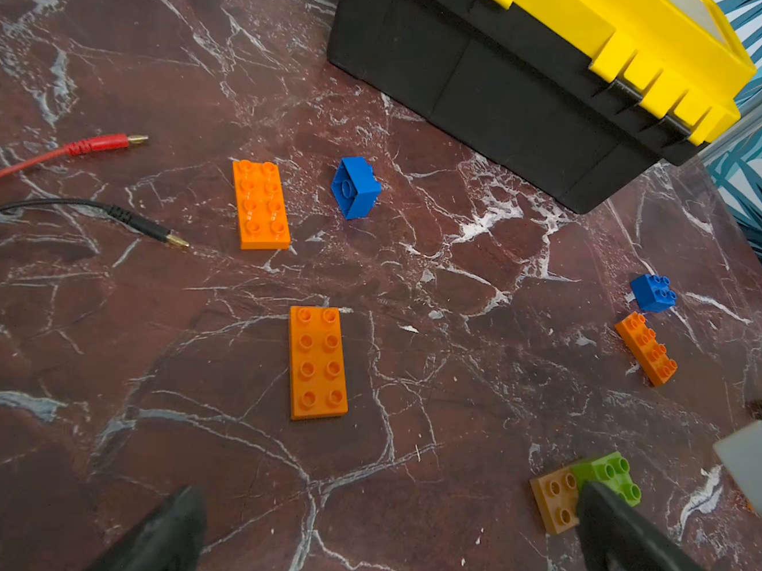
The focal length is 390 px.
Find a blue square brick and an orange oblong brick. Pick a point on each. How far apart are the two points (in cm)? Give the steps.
Blue square brick: at (358, 188), depth ≈ 28.2 cm
Orange oblong brick: at (319, 399), depth ≈ 22.5 cm
Difference across the image ≈ 12.9 cm
Depth difference = 28.2 − 22.5 = 5.7 cm
Total distance = √(difference across the image² + depth difference²) = √(12.9² + 5.7²) = 14.1 cm
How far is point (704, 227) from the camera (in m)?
0.584
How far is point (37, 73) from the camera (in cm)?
25.4
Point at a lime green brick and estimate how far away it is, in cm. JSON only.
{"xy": [606, 470], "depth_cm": 26.4}
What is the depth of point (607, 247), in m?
0.445
